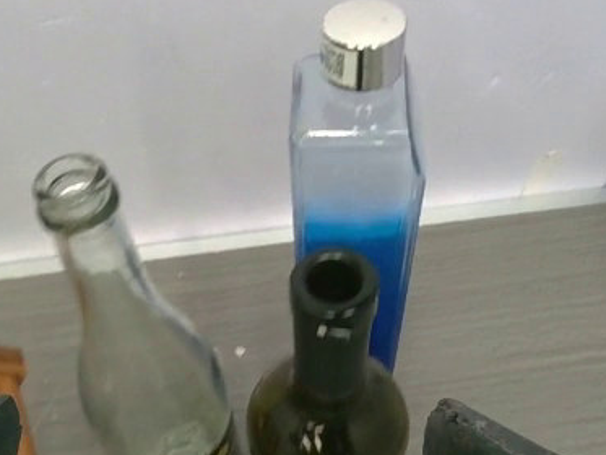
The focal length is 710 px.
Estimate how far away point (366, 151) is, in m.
0.297
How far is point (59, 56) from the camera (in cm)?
48.8
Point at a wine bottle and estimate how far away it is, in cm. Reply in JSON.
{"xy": [153, 394], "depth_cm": 35.4}
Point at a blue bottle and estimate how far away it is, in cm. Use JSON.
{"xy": [354, 148], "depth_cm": 29.7}
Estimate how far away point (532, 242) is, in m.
0.595
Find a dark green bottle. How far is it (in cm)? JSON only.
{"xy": [325, 410], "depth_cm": 28.7}
